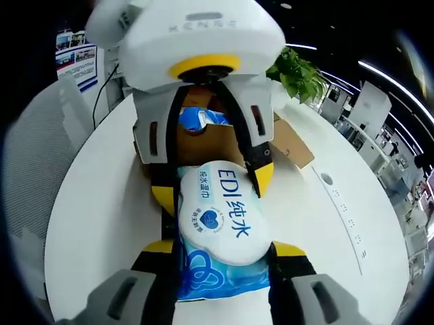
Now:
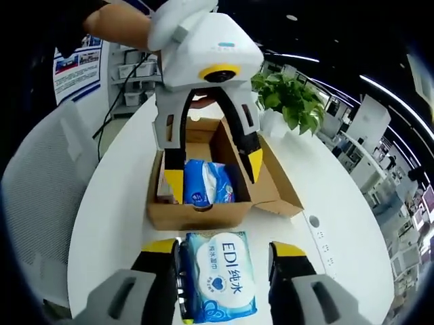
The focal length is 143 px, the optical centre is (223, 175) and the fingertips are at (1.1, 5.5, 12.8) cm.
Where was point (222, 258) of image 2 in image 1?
[218, 185]
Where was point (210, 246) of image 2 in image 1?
[201, 171]
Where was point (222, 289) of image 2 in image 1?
[217, 228]
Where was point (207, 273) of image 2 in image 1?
[194, 202]
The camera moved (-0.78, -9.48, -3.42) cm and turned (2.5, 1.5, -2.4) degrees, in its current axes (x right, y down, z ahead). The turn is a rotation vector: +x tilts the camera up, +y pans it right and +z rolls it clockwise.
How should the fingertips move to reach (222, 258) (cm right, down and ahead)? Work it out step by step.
Same point in image 1: (218, 185)
Lens distortion: too large to triangulate
Depth by eye: about 16.7 cm
Right of the camera: about -0.1 cm
Down from the camera: about 11.0 cm
From the fingertips = (right, down, depth) - fingertips = (-0.1, 11.0, 16.7) - (1.1, 5.5, 12.8) = (-1.2, 5.5, 3.9) cm
Between the fingers? no
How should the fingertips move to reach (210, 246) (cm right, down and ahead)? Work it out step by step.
Same point in image 1: (201, 171)
Lens distortion: too large to triangulate
Depth by eye: about 17.6 cm
Right of the camera: about -1.7 cm
Down from the camera: about 9.6 cm
From the fingertips = (right, down, depth) - fingertips = (-1.7, 9.6, 17.6) - (1.1, 5.5, 12.8) = (-2.8, 4.1, 4.8) cm
Between the fingers? no
